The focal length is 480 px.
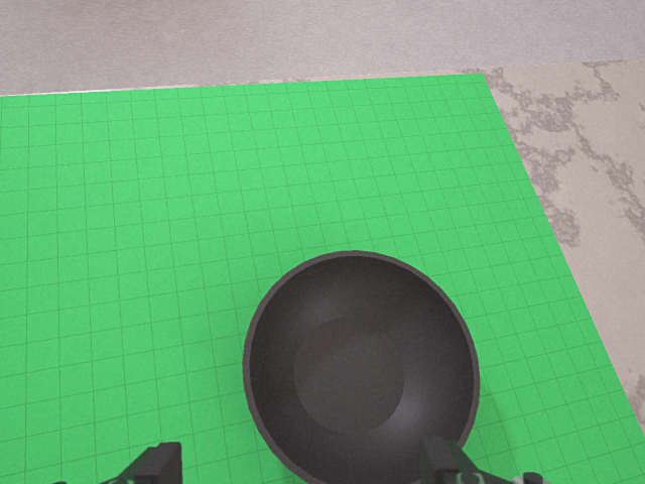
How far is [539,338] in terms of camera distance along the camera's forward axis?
267 millimetres

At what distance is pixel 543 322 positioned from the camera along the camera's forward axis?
27.2 centimetres

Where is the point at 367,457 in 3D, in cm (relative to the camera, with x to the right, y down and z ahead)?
(2.0, 9.7, 21.4)

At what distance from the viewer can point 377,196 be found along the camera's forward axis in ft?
0.941

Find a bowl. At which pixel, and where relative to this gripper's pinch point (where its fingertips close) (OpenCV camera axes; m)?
(358,369), offset (0.024, -0.003, 0.095)

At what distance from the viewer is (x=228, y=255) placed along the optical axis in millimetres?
254

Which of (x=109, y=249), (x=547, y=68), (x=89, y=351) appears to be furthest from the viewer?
(x=547, y=68)

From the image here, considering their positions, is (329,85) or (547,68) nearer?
(329,85)

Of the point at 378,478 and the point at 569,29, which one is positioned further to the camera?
the point at 569,29

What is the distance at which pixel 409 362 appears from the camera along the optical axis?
242 mm

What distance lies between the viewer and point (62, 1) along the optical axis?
1.115 meters

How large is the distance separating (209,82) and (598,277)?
3.254 feet

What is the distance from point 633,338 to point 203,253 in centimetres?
25.2

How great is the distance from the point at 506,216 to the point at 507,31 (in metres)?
1.281

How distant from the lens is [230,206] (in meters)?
0.266

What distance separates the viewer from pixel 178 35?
3.726 ft

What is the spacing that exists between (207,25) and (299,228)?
3.517ft

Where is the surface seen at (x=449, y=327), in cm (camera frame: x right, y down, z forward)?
(6.2, 4.1, 23.0)
